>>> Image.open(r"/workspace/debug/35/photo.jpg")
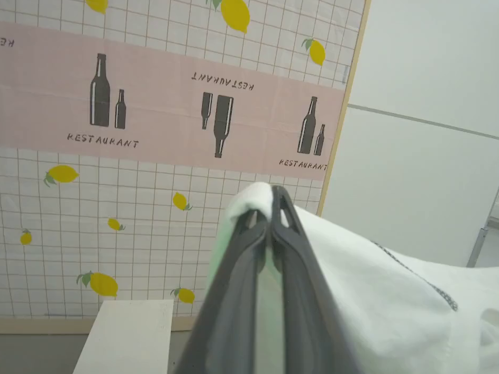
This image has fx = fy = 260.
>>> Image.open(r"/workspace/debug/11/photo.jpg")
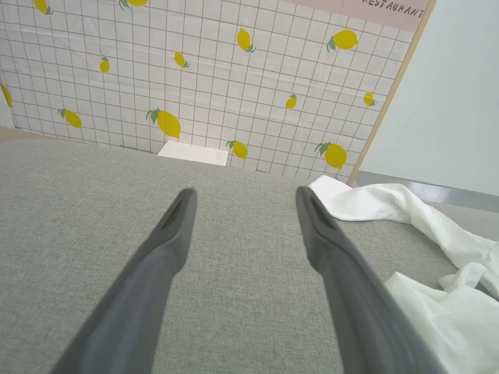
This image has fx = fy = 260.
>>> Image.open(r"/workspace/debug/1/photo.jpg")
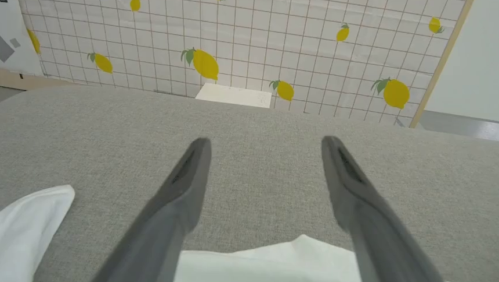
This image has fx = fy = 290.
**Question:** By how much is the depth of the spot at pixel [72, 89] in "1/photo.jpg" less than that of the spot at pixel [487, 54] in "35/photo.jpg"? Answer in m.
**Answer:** 0.571m

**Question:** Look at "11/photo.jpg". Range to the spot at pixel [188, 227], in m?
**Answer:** around 0.093m

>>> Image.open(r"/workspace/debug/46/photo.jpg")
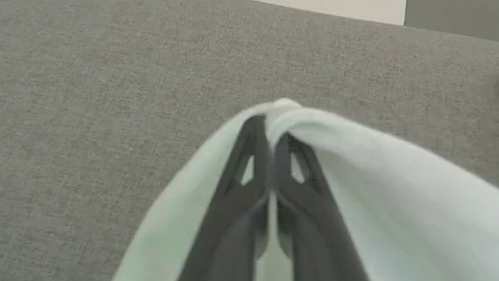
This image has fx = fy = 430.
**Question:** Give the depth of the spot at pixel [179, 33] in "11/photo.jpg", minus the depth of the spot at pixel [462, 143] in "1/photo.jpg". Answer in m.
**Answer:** 0.340m

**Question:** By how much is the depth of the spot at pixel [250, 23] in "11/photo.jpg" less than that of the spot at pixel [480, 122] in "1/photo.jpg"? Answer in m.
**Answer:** 0.368m

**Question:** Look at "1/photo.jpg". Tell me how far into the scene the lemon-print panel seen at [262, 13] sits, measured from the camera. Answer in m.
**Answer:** around 0.758m

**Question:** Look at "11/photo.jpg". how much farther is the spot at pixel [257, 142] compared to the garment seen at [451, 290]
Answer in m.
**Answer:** around 0.659m

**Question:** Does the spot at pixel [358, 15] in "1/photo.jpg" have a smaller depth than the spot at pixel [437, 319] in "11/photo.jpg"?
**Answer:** no

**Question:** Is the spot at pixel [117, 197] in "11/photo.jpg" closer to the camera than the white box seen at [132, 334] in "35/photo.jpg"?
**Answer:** yes

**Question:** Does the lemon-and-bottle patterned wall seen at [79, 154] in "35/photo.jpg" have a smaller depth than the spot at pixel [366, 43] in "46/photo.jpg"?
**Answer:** no

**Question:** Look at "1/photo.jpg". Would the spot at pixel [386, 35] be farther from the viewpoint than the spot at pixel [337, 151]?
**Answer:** yes

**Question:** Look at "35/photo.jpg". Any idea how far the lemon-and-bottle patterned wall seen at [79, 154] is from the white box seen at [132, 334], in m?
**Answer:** around 0.519m

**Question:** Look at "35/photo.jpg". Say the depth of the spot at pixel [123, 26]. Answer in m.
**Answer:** around 0.618m

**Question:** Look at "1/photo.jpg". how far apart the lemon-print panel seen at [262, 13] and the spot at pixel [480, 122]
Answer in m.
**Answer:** around 0.938m

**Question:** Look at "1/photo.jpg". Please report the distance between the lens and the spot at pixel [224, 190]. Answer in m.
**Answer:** around 0.247m

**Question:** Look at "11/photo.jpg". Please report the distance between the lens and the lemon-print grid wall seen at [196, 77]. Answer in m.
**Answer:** around 0.758m

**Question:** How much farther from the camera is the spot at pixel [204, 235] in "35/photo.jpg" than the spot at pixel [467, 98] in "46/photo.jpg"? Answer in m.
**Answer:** 0.635m

